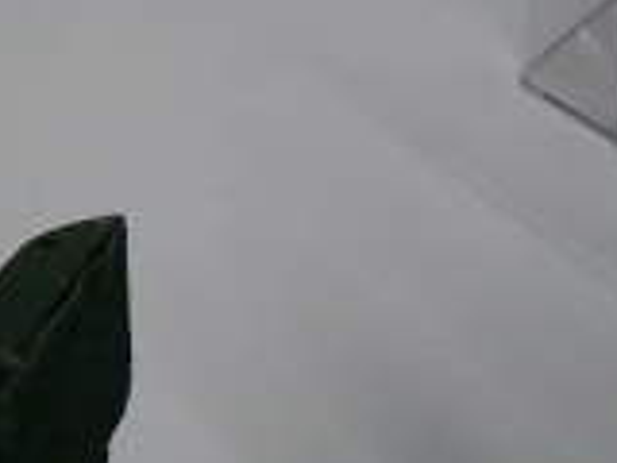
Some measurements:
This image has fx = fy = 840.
Report the depth value at the spot at pixel 310,194. [centimetres] Reply in plain English.
Answer:
The camera is 23.4 cm from the spot at pixel 310,194.
Tell me how far into the scene the spot at pixel 522,453 sits, measured from the camera. [centimetres] Reply in plain English.
Answer:
Close to 18.1 cm.
Which would the camera see as farther away: the spot at pixel 534,187 or the spot at pixel 514,441? Reply in plain English.
Answer:
The spot at pixel 534,187, it's more distant.
Please estimate how far the spot at pixel 310,194 lies from the spot at pixel 298,260. [centimetres] Reply in plain English.
Answer:
Estimated: 2.1 cm.
Next, the distance between the spot at pixel 514,441 and the spot at pixel 576,407. [centimetres] Reply in plain English.
Answer:
~1.6 cm
Does the spot at pixel 576,407 sit beyond the 10 cm mark from the camera? Return a boolean.
Answer:
true
Need to know the nearer one: the spot at pixel 48,187 or the spot at pixel 298,260. Reply in plain English.
Answer:
The spot at pixel 298,260 is closer.
Measure the straight-line distance from the spot at pixel 522,453 to the spot at pixel 48,187. [centimetres] Reply in plain English.
Answer:
That's roughly 15.9 cm.
